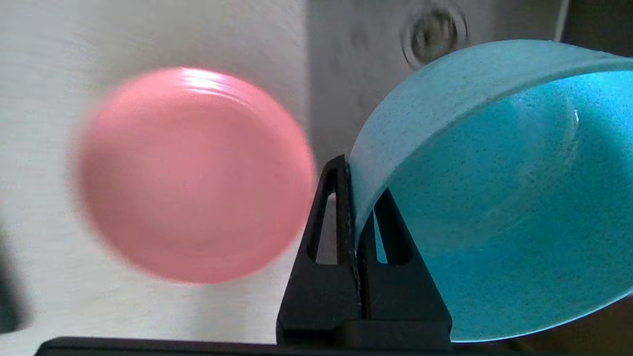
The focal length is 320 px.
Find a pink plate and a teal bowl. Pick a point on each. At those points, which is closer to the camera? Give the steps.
Pink plate: at (196, 169), depth ≈ 28.8 cm
Teal bowl: at (530, 258), depth ≈ 17.1 cm
Compare the depths: 17.1 < 28.8
Answer: teal bowl
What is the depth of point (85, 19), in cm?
23.9
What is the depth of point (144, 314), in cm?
33.1
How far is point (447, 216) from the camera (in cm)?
18.5
